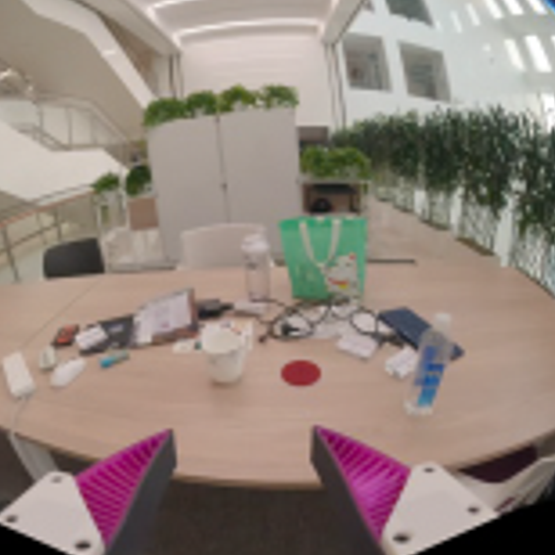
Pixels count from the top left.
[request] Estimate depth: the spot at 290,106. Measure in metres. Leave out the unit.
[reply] 2.95
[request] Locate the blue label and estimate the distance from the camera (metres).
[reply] 430,369, 0.49 meters
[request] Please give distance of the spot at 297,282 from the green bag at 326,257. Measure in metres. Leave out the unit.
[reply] 0.13
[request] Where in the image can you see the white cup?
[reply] 225,351
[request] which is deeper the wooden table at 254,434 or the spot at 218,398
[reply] spot at 218,398
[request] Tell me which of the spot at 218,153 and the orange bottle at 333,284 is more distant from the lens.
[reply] not found
